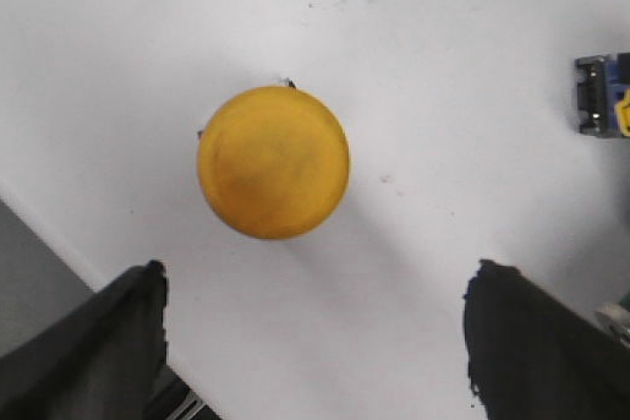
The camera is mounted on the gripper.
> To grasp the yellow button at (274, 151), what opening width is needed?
Approximately 4cm
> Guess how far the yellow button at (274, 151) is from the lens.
Approximately 15cm
